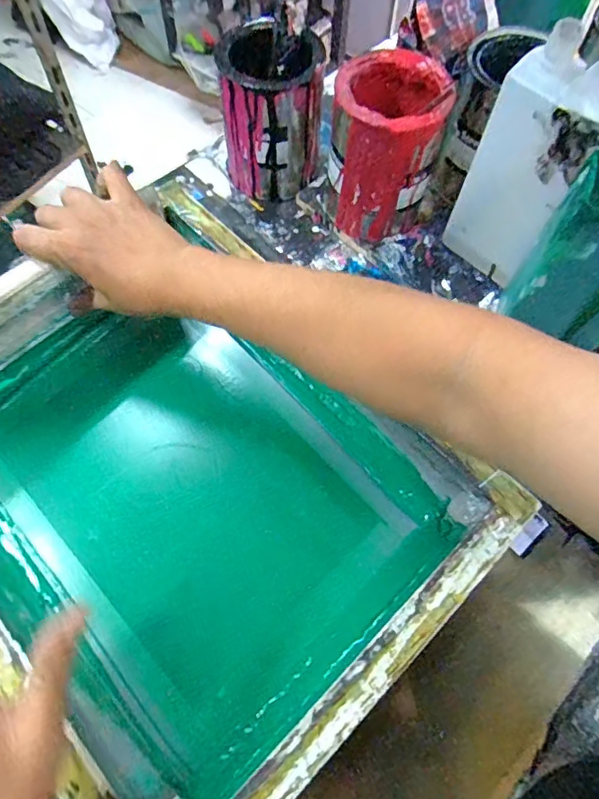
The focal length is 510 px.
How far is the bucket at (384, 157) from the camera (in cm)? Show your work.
Opposite edges: (411, 49), (349, 238)
Physical size ≈ 20.2 cm
Size in pixels = sqrt((411 - 349)^2 + (238 - 49)^2) = 199 px
Distance from the camera = focal length * physical size / size in pixels = 510 * 20.2 / 199 = 51.8 cm
